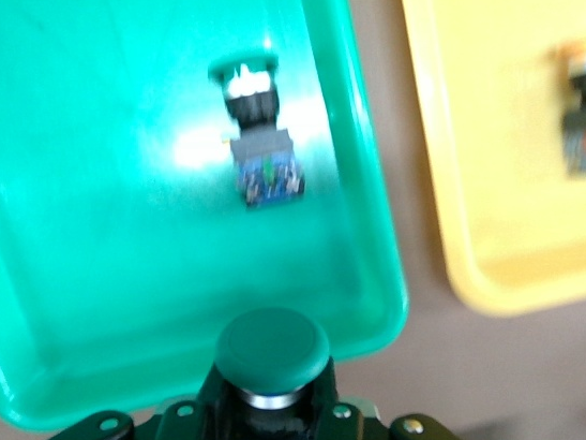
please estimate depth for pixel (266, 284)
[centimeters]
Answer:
26.1 cm
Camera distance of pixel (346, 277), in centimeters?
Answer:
26.0 cm
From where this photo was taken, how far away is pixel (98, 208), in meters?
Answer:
0.251 m
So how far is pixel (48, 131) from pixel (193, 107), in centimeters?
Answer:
8.5 cm
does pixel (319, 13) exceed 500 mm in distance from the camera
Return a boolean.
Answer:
false
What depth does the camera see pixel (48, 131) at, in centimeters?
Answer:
24.4 cm
